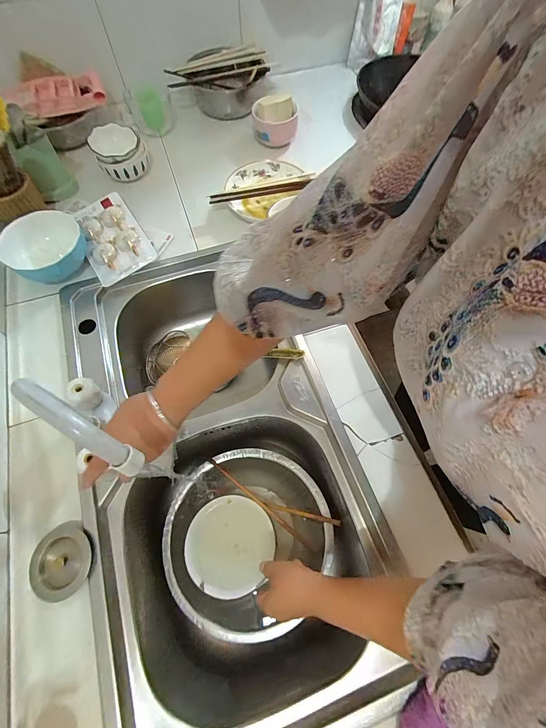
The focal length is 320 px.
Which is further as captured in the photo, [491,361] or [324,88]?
[324,88]

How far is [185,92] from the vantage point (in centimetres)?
81.2

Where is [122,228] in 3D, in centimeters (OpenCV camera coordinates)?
(-29.8, -26.9, 63.4)

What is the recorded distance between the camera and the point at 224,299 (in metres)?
0.34

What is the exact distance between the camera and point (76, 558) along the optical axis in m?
0.43

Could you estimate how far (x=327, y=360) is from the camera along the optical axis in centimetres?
53.4

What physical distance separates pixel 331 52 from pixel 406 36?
0.20 metres

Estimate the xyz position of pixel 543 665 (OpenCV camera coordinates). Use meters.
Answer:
(0.179, 0.200, 0.211)

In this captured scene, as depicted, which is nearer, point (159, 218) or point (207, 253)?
point (207, 253)

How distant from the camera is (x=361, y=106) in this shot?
0.84 meters

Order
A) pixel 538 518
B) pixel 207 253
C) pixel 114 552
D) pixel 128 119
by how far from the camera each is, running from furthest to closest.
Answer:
pixel 128 119
pixel 207 253
pixel 114 552
pixel 538 518

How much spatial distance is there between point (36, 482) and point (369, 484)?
0.48 meters

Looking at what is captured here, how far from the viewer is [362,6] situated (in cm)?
81.3

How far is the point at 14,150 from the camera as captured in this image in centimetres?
63.2

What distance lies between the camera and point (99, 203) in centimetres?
65.9

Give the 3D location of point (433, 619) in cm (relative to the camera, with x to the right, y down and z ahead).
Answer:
(14.0, 22.3, 27.8)

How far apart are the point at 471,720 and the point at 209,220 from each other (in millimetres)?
788

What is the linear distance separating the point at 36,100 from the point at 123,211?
1.242 ft

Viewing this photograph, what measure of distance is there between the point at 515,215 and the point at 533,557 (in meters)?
0.23

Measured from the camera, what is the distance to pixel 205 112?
0.82 m

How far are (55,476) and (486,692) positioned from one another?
0.53m

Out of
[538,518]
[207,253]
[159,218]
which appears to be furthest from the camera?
[159,218]

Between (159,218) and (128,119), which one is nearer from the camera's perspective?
(128,119)
